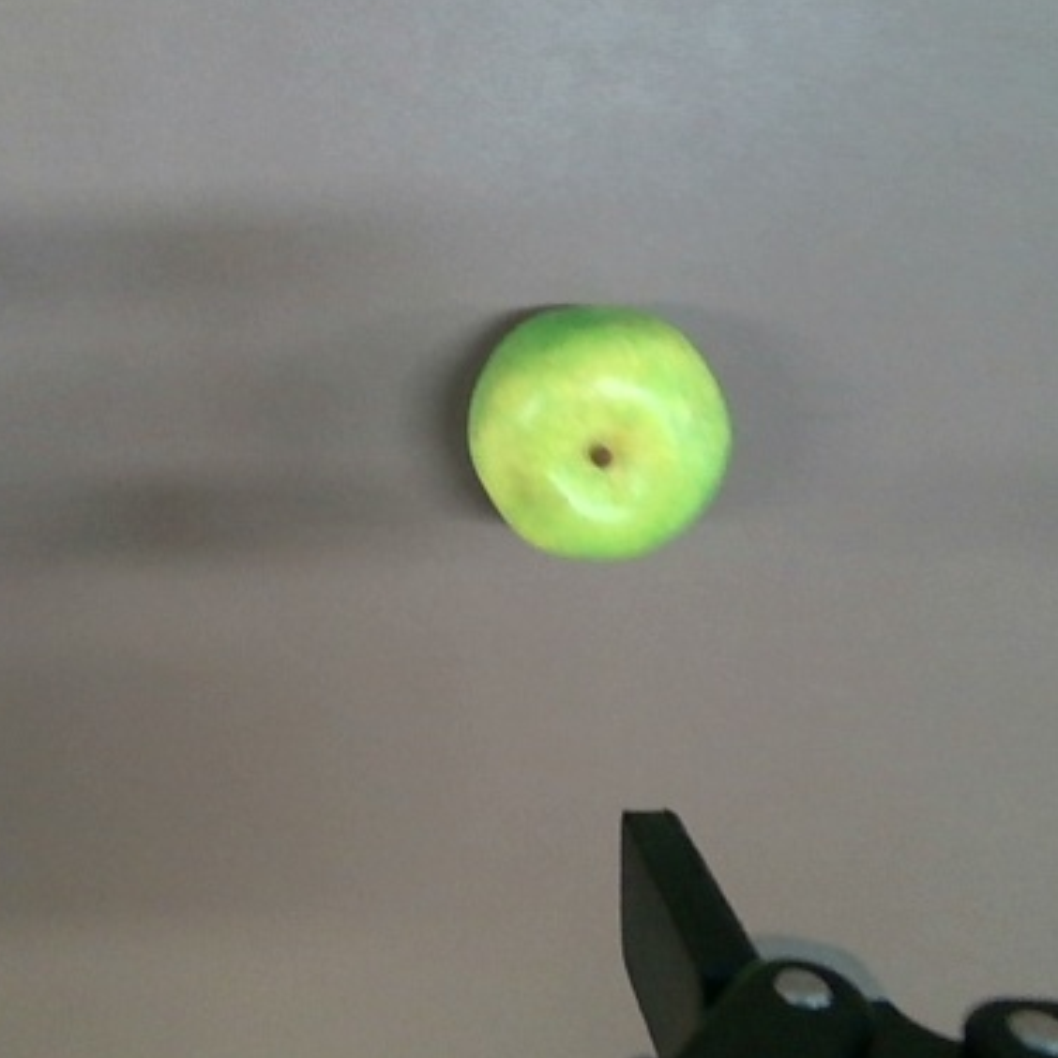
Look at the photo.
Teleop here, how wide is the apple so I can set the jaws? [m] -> It measures about 0.079 metres.
